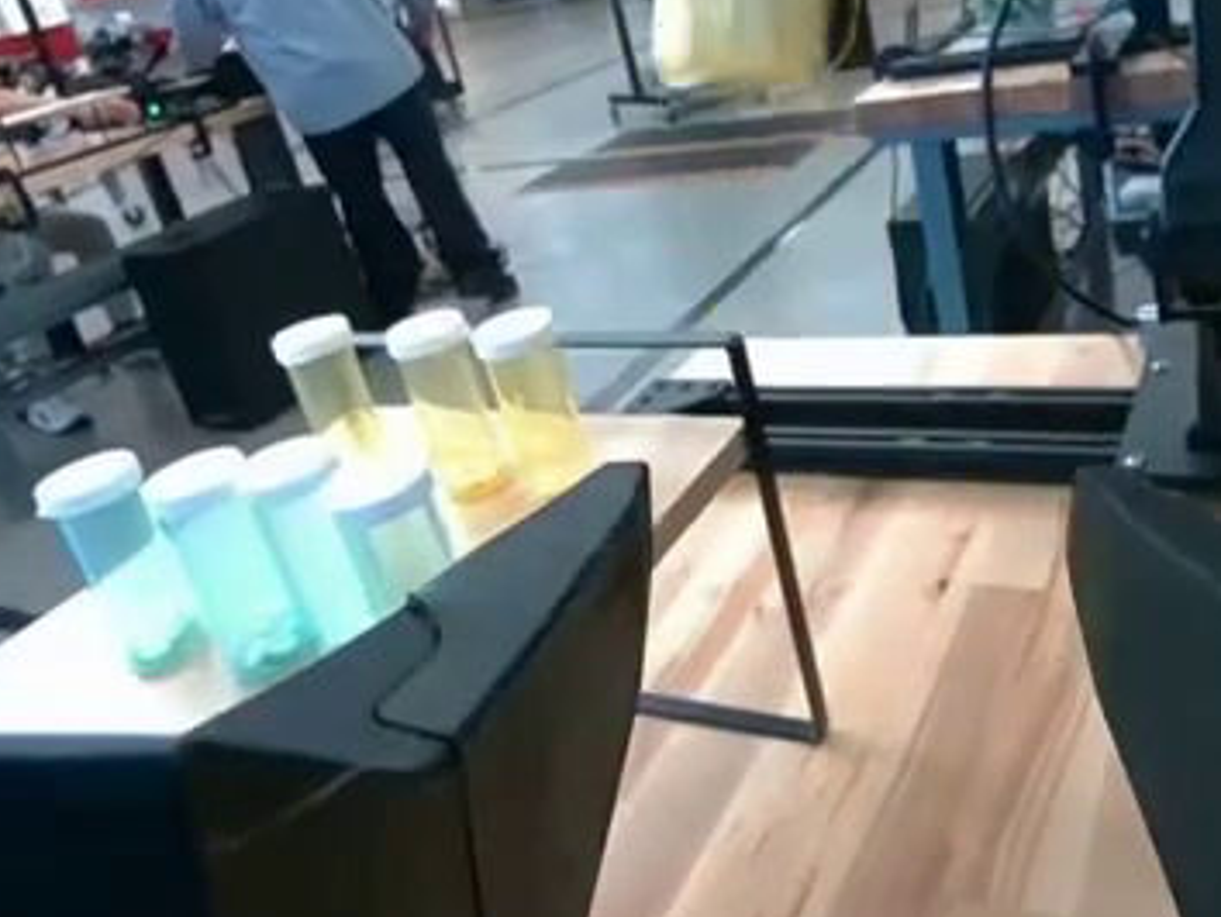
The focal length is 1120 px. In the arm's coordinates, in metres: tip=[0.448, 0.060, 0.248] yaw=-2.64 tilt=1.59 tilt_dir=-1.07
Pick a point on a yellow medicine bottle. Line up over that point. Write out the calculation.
Yellow medicine bottle: pixel (515, 339)
Where the gripper would land: below the picture
Gap right in the picture ≈ -0.105 m
Gap up in the picture ≈ 0.230 m
Picture right, in the arm's axes = (cos(yaw), sin(yaw)) = (cos(-2.64), sin(-2.64)) = (-0.877, -0.481)
Picture up, in the arm's axes = (-sin(yaw), cos(yaw)) = (0.481, -0.877)
Move = gap right · picture right + gap up · picture up = -0.105 · (-0.877, -0.481) + 0.230 · (0.481, -0.877) = (0.203, -0.151) m
Target = tip + move = (0.448, 0.060) + (0.203, -0.151) = (0.651, -0.091) m
Length of the move = √(0.203² + (-0.151)²) = 0.253 m
Lined up before moving (within 0.02 m)? 0.253 ≥ 0.02, so no
